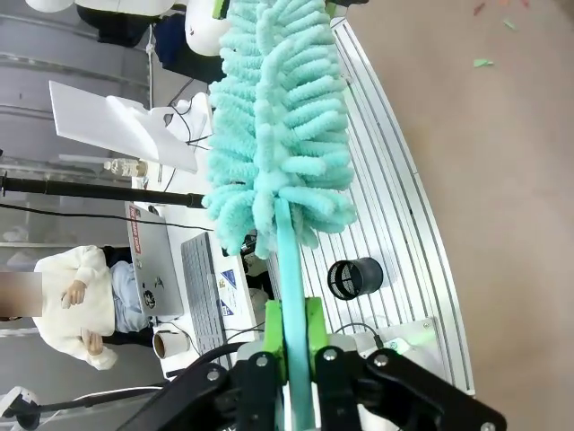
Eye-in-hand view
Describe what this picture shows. A gripper with green fingertips holds a fluffy teal item by its handle near a ridged silver surface, with a desk, a laptop and a person in a cream top off to the left.
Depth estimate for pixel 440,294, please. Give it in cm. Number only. 59
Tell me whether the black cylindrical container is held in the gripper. No, it isn't.
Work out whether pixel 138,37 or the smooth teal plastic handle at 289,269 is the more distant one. pixel 138,37
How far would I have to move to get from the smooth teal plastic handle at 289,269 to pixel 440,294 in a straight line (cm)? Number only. 55
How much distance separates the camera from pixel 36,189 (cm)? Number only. 31
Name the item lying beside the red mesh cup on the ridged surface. The cup-like container there is black, not red.
